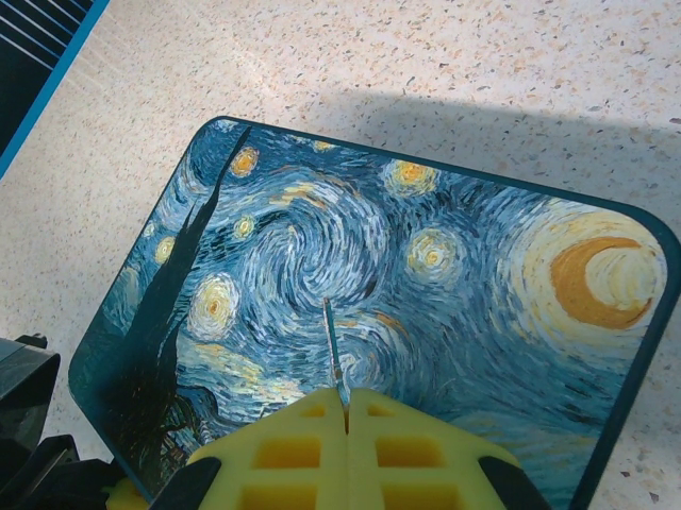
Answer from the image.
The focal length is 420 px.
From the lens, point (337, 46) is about 269 mm away.
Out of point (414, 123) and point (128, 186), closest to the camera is point (414, 123).
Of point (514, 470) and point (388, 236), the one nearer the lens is point (514, 470).
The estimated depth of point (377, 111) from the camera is 234 mm.
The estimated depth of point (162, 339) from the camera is 147 mm.
